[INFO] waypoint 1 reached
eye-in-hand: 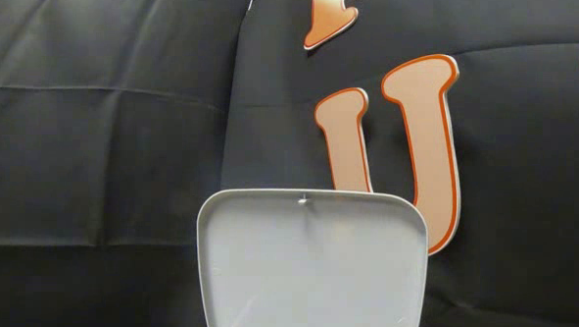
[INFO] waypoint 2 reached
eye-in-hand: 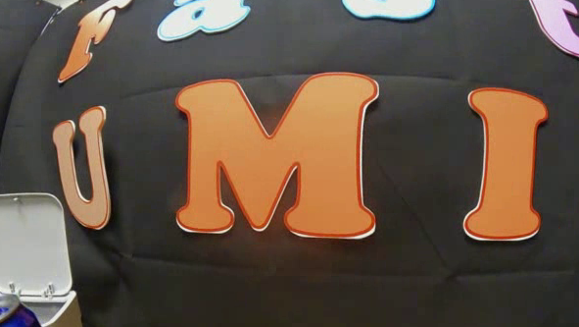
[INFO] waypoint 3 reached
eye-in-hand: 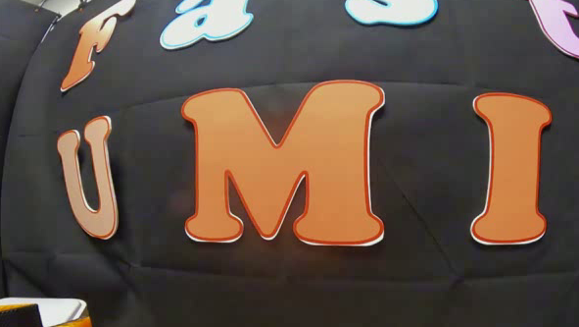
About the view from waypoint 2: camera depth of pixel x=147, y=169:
59.5 centimetres.
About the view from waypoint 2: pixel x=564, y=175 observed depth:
40.9 centimetres.
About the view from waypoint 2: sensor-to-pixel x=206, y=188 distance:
55.0 centimetres.
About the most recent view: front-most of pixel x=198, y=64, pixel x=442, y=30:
Pixel x=442, y=30.
